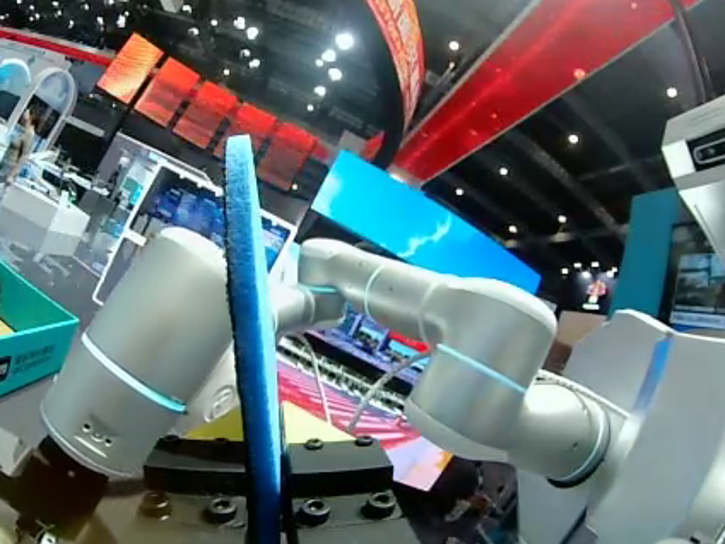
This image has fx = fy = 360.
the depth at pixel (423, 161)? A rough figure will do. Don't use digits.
five hundred seventy-nine centimetres
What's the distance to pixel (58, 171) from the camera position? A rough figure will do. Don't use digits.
three hundred seventy-two centimetres
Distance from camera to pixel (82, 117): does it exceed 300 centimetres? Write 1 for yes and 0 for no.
1
